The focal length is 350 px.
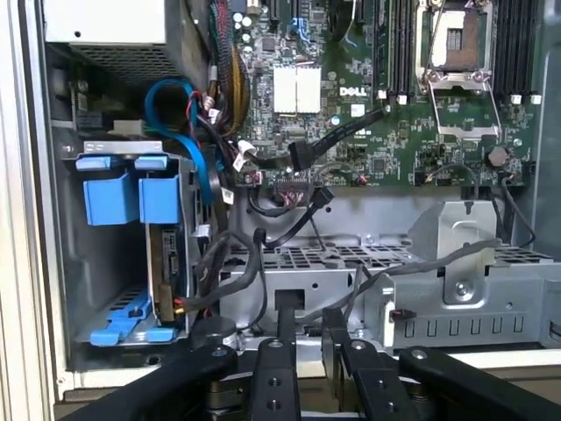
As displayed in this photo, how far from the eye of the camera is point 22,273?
18.0 centimetres

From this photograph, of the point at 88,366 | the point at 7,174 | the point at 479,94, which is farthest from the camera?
the point at 479,94

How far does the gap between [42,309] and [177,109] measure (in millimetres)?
174

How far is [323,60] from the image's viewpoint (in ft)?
1.08

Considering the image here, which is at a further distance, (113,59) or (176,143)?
(176,143)

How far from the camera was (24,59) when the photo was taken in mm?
174

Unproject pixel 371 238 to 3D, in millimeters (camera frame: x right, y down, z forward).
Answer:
(95, 25, 366)

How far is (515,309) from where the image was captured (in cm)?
28.5

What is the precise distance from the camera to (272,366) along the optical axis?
10.2 centimetres

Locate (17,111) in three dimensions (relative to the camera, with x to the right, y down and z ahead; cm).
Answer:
(-13.3, -5.1, 17.2)

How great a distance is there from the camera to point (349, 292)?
10.83 inches

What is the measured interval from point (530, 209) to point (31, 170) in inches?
17.02

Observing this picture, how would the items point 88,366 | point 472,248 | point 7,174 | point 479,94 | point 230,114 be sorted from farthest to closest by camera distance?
point 479,94 > point 230,114 > point 472,248 > point 88,366 > point 7,174

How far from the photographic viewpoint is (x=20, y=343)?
0.18 meters

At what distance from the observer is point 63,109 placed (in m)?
0.20

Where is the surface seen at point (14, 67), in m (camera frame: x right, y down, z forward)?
(-0.133, -0.073, 0.170)

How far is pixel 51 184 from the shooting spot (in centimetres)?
18.6

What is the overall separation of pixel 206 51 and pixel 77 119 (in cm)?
15.4

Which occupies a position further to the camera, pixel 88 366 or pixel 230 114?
pixel 230 114

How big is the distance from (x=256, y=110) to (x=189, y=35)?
0.322 ft

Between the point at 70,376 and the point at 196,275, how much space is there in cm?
9.0

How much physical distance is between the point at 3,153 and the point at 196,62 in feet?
0.50
